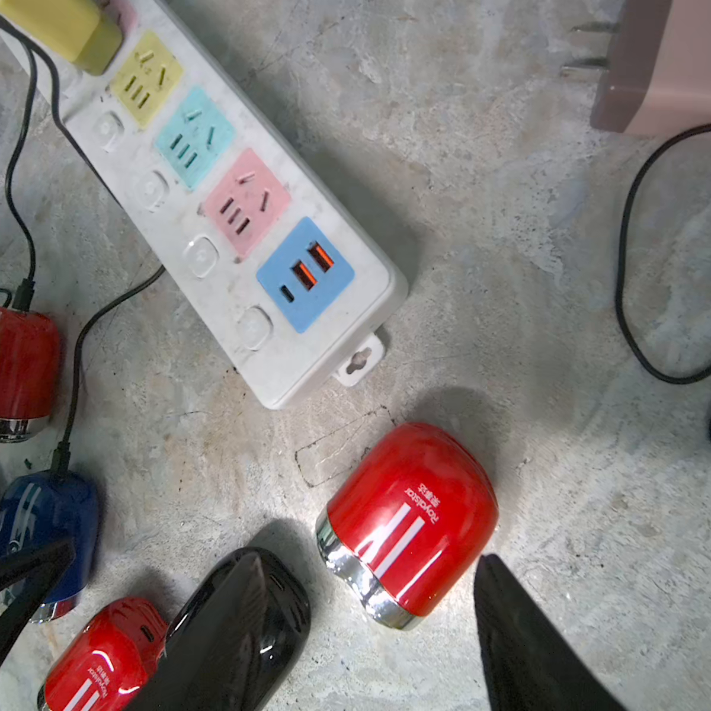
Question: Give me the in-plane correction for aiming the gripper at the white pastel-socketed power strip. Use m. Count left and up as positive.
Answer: [0.062, 0.063]

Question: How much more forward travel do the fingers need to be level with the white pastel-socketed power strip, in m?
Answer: 0.126

